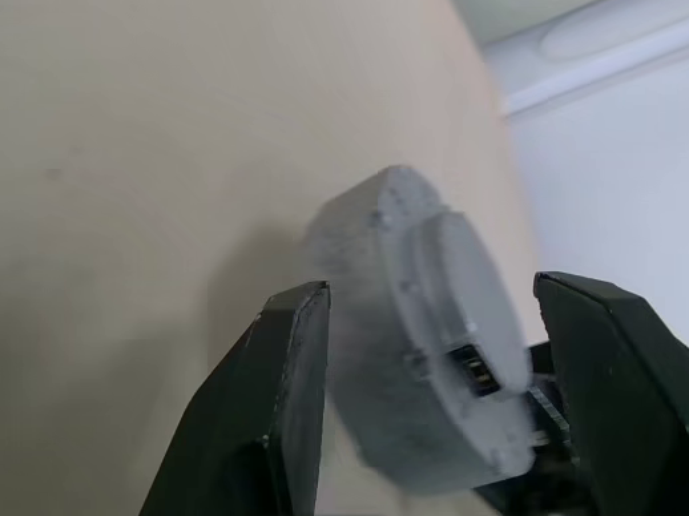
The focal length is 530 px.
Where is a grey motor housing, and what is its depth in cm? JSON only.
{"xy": [428, 375], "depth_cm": 11.6}
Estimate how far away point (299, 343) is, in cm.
7.7
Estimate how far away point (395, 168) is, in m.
0.159
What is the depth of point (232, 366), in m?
0.073
